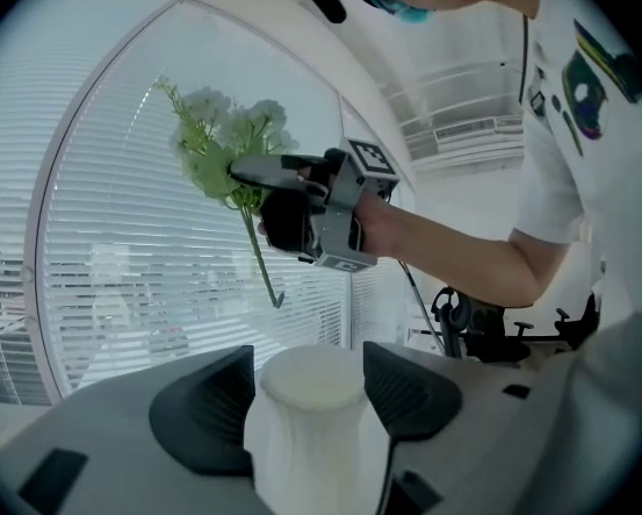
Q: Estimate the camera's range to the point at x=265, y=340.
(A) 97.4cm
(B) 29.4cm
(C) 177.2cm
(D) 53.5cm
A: D
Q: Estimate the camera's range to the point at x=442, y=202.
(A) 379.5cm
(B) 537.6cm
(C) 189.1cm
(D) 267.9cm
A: D
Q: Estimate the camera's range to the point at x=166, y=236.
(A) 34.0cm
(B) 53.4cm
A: A
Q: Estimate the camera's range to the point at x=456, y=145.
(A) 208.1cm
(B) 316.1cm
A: A
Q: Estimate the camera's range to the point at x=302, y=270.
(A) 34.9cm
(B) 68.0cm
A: B
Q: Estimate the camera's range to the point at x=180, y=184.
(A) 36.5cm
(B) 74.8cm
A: A
